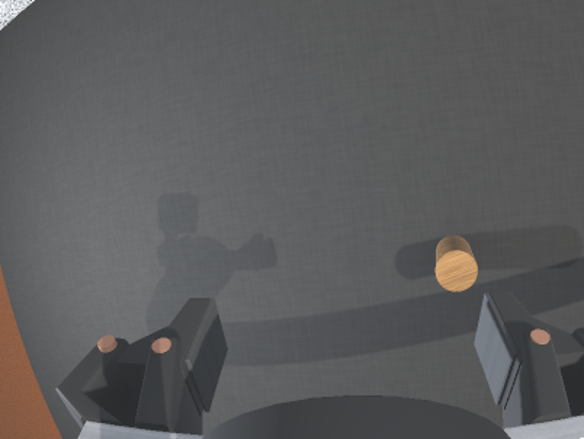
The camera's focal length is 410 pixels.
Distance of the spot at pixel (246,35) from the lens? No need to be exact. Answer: Approx. 47 centimetres.
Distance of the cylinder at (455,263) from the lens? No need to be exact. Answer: Approx. 34 centimetres.
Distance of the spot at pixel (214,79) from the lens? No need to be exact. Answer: Approx. 49 centimetres.
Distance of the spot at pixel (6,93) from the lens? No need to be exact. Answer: Approx. 65 centimetres.
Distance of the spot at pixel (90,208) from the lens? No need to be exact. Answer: Approx. 59 centimetres.
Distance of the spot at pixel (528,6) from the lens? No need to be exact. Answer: Approx. 35 centimetres.
